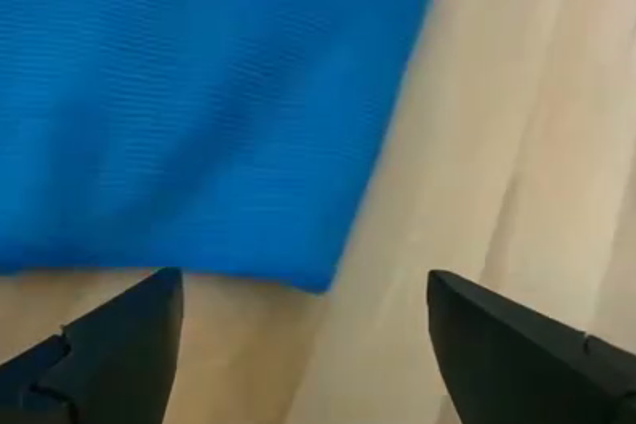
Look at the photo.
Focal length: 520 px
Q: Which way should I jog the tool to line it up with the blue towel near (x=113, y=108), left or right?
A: Left
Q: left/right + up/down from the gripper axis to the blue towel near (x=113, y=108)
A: 4.5 cm left, 3.4 cm up
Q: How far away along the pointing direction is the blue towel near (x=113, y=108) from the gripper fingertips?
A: 2.8 cm
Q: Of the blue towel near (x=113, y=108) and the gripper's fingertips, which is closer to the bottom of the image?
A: The gripper's fingertips
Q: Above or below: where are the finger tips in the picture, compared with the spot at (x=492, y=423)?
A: Above
